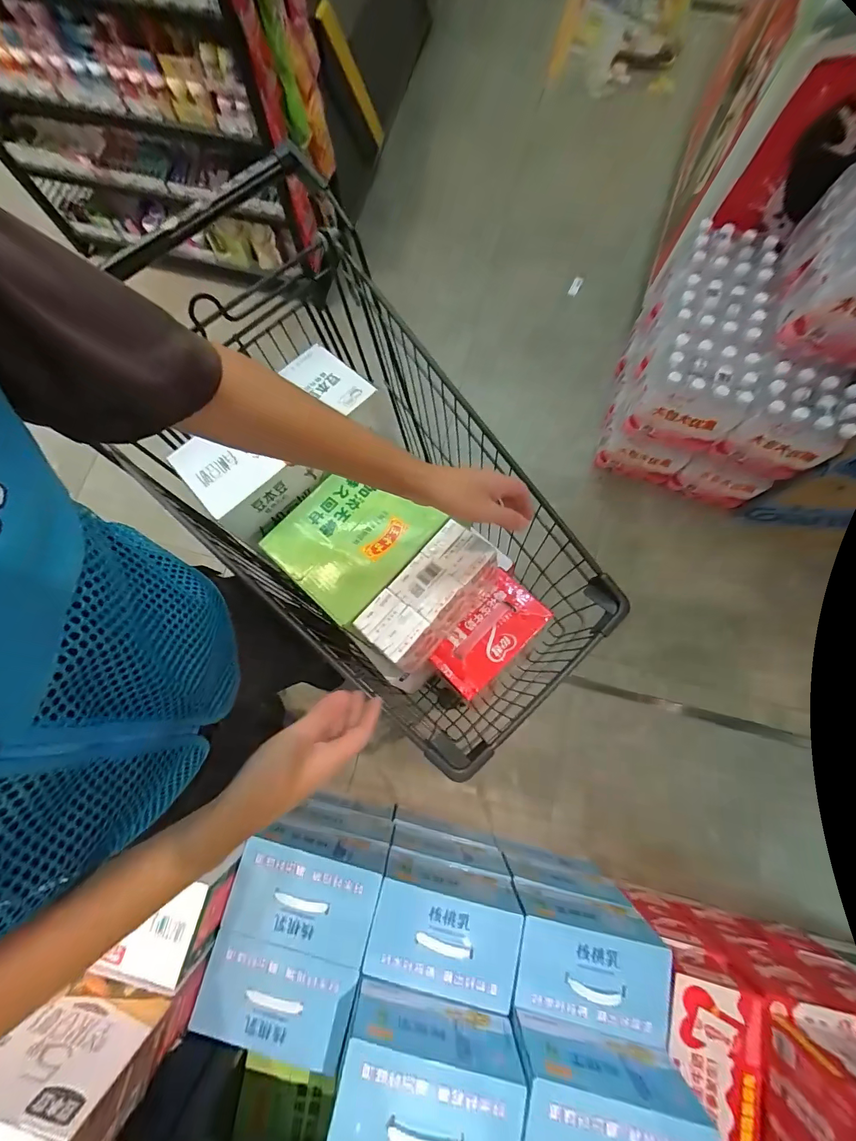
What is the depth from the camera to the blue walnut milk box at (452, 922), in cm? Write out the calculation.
Edges: (374, 912), (519, 953)
True span parallel to the image plane ≈ 31.3 cm
Apparent span = √((519 − 374)² + (953 − 912)²) = 151 px
Focal length ≈ 410 px
Depth = focal length × true span ÷ apparent span = 410 × 31.3 ÷ 151 = 85.0 cm
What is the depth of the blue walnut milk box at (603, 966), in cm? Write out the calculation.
Edges: (516, 880), (664, 1051)
True span parallel to the image plane ≈ 46.0 cm
Apparent span = √((664 − 516)² + (1051 − 880)²) = 226 px
Depth = focal length × true span ÷ apparent span = 410 × 46.0 ÷ 226 = 83.5 cm
